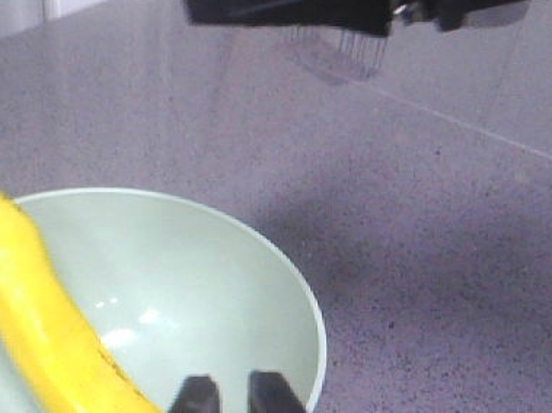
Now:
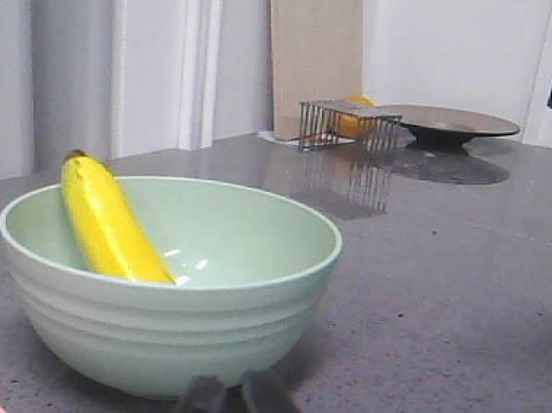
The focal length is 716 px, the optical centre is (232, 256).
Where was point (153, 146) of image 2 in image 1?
out of view
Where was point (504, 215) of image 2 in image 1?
[521, 108]
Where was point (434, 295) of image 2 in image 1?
[434, 275]
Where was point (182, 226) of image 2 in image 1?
[126, 245]
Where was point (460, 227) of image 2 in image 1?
[470, 136]
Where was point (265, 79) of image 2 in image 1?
out of view
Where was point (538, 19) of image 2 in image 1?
out of view
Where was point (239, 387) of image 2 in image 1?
on the gripper
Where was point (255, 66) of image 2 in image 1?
out of view
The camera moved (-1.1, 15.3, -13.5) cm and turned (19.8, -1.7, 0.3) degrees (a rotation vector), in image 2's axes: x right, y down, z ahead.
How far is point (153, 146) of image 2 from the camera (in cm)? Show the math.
Match in image 1: out of view, so can't triangulate
Depth by eye ≈ 98.8 cm
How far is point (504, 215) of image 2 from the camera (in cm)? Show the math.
Match in image 1: (521, 108)
Lens distortion: small
With the camera's turn undone = (521, 108) rotated by (-19.8, 1.7, -0.3) degrees = (543, 356)
Parallax in y = 356 − 215 = 141 px
Pixels from centre = 356 − 256 = 100 px
Depth = (focal length × move down − pixels from centre × move ahead) ÷ parallax = (716 × 15.3 − 100 × (-13.5)) ÷ 141 = (10954.8 − (-1350)) ÷ 141 = 12304.8 ÷ 141 = 87.3 cm
